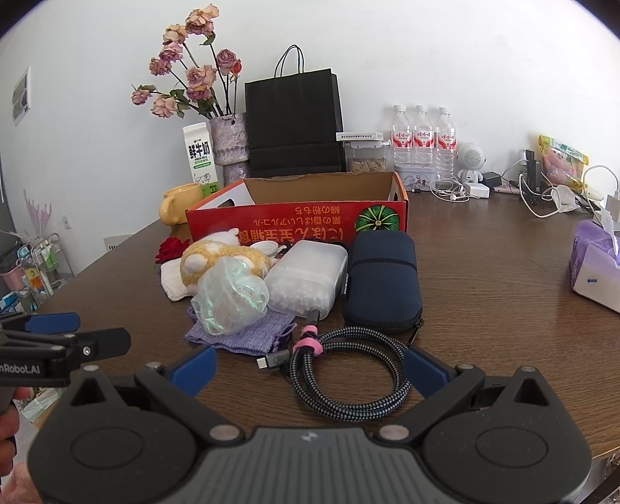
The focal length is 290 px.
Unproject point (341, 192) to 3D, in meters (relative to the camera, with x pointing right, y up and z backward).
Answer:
(0.063, 0.179, -0.569)

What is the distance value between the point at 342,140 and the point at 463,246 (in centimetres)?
39.2

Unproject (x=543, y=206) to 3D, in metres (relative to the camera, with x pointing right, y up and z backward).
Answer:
(0.598, 0.189, -0.542)

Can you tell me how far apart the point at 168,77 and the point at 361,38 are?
67.1 centimetres

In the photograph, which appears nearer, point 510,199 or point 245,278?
point 245,278

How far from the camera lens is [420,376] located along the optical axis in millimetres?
106

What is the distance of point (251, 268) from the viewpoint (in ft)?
0.935

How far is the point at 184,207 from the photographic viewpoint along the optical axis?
23.22 inches

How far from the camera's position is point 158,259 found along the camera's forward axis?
0.406 meters

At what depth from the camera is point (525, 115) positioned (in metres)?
0.566

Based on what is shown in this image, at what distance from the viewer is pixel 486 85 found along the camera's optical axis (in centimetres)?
56.4

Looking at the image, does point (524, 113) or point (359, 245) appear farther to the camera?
point (524, 113)

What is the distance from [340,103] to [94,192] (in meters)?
1.212

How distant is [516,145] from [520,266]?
0.588m

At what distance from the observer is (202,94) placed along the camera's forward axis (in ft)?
1.957

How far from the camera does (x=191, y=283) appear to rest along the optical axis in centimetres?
29.1

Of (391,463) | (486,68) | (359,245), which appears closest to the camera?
(391,463)
